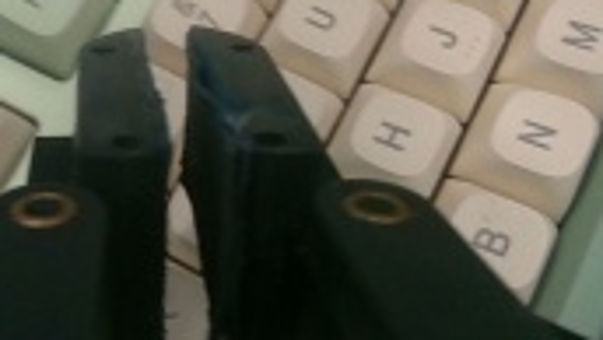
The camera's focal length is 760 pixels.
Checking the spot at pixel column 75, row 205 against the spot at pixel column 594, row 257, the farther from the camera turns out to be the spot at pixel column 594, row 257.
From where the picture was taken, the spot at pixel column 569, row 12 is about 134 mm away.
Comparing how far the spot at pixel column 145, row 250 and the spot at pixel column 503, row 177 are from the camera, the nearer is the spot at pixel column 145, row 250.
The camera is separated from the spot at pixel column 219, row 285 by 88 mm.
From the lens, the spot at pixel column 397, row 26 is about 135 mm away.
